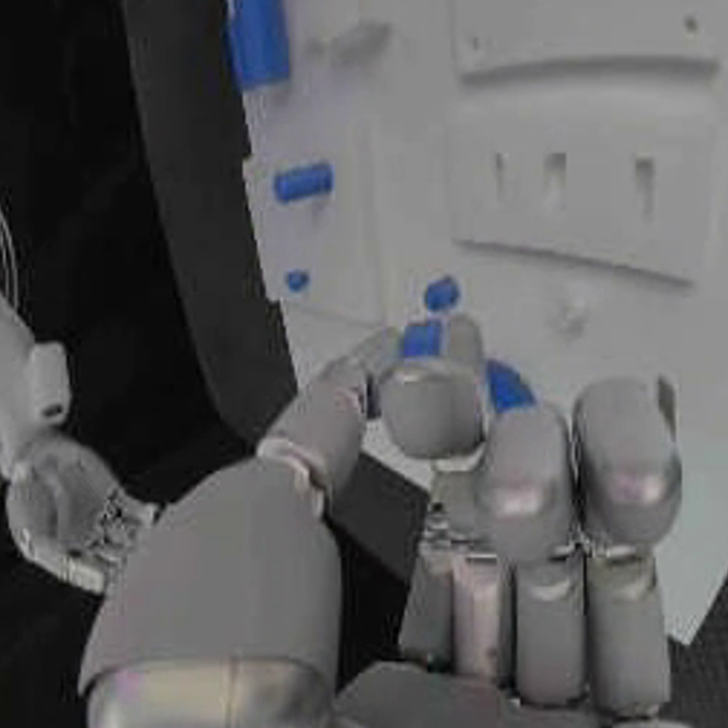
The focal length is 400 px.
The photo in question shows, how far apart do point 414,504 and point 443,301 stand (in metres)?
0.164

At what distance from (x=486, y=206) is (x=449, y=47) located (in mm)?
65

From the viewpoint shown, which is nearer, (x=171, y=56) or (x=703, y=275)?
(x=703, y=275)

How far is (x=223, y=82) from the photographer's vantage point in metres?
0.324

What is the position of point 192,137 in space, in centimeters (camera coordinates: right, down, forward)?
(-19.7, -21.4, 41.0)

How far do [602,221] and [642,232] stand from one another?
0.017 metres

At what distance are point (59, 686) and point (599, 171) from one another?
3.797ft

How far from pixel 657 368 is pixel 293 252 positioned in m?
0.248

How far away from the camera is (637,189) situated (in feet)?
0.398

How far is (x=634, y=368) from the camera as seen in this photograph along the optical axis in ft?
0.480

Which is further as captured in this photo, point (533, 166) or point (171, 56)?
point (171, 56)

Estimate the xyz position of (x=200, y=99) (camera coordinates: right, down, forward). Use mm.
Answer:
(-171, -227, 367)

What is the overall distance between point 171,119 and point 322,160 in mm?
330

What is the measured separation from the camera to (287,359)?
39.7cm

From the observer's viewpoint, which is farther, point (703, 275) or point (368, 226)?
point (368, 226)

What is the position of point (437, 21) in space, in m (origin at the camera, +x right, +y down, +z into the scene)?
(0.032, -0.133, 0.163)

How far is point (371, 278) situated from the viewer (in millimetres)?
247

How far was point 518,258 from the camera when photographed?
17.5 centimetres

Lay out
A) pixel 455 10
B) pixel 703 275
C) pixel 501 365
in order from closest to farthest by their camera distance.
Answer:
pixel 703 275, pixel 455 10, pixel 501 365

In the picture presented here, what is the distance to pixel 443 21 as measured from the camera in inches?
6.32

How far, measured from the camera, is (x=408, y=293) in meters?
0.236

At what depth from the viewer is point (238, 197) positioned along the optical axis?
0.370 m

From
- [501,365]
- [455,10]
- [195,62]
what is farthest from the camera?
[195,62]
